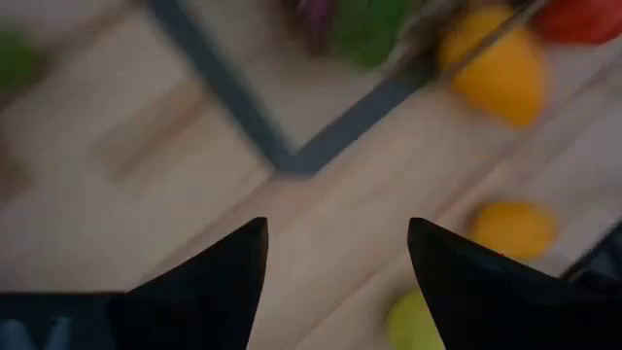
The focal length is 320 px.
| farther object (the spot at column 503, row 47 | the spot at column 489, row 298) | spot at column 503, row 47 |
| the spot at column 427, row 63 distance from lens (mm) | 268 |
| 3D distance between the spot at column 503, row 47 and the spot at column 489, row 298 (mm) | 230 |
